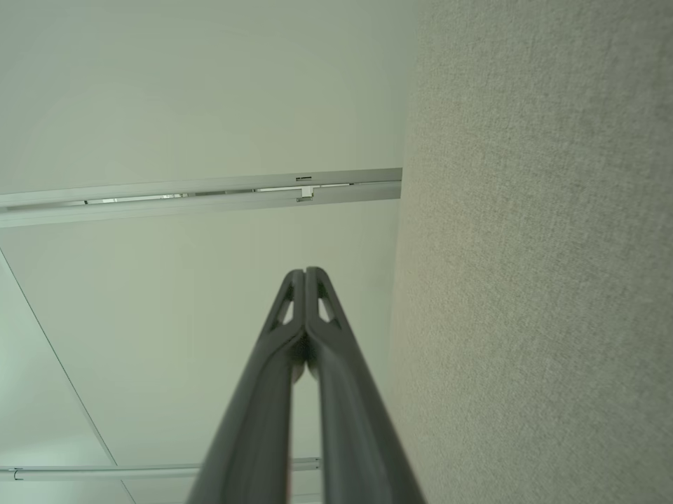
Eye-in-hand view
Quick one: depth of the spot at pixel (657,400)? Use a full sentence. The spot at pixel (657,400) is at a depth of 0.139 metres.
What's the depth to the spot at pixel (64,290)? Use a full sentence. From the lens, the spot at pixel (64,290) is about 0.726 metres away.
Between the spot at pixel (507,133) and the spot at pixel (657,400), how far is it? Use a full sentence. The straight-line distance between the spot at pixel (657,400) and the spot at pixel (507,133) is 0.142 metres.
